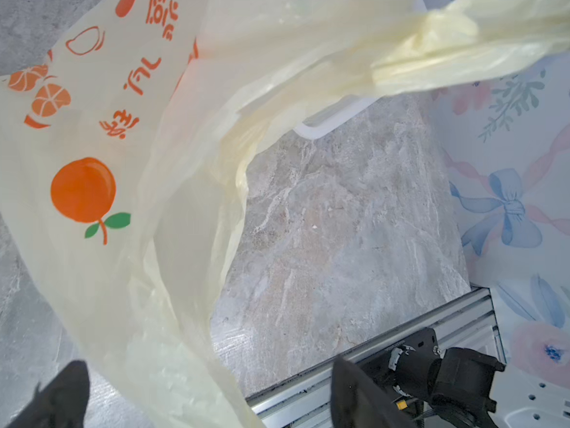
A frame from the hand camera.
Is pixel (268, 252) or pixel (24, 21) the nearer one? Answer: pixel (24, 21)
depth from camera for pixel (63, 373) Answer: 75 millimetres
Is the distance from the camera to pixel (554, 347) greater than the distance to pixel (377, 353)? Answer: yes
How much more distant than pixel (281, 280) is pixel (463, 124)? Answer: 275 millimetres
